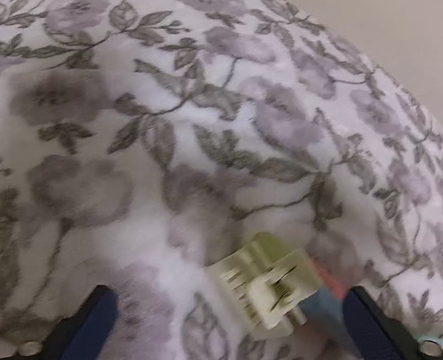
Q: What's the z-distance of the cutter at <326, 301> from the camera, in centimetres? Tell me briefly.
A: Seen from the camera, the cutter at <326, 301> lies at a depth of 13.4 cm.
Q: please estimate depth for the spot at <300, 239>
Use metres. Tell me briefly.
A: In camera coordinates, the spot at <300, 239> has a depth of 0.184 m.
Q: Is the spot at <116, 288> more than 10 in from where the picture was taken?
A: no
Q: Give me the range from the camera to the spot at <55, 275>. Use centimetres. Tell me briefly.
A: The camera sees the spot at <55, 275> at a depth of 13.1 cm.
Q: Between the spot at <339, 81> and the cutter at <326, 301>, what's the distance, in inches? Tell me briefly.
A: distance from the spot at <339, 81> to the cutter at <326, 301> is roughly 8.9 in
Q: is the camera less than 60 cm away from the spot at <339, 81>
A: yes
